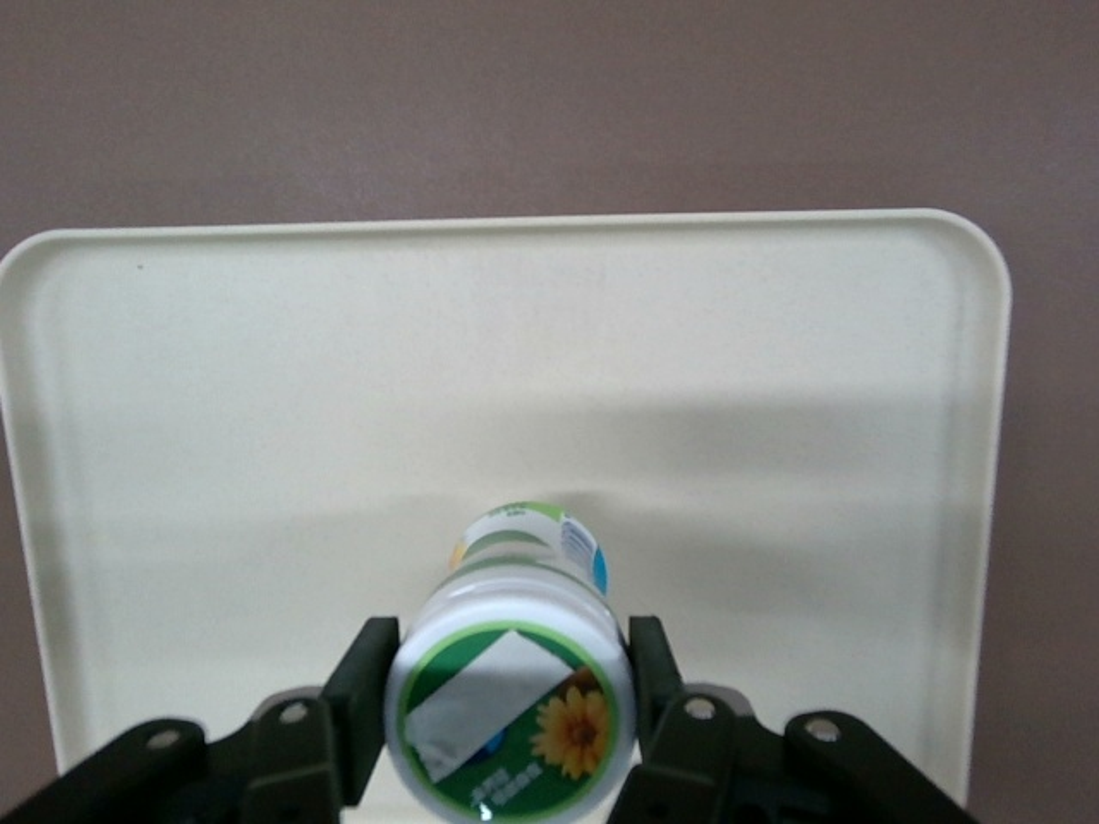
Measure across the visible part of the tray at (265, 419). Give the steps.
Real size: about 38.9 cm
Edge pixels: (14, 473), (989, 505)
Apparent size = sqrt((989 - 14)^2 + (505 - 473)^2) = 976 px
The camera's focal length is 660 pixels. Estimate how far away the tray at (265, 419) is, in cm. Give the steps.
Distance = focal length * real size / apparent size = 660 * 38.9 / 976 = 26.3 cm
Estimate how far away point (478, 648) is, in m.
0.13
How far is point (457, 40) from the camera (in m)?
0.24
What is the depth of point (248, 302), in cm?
25.9
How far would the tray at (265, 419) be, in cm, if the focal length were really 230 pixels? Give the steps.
Distance = focal length * real size / apparent size = 230 * 38.9 / 976 = 9.2 cm
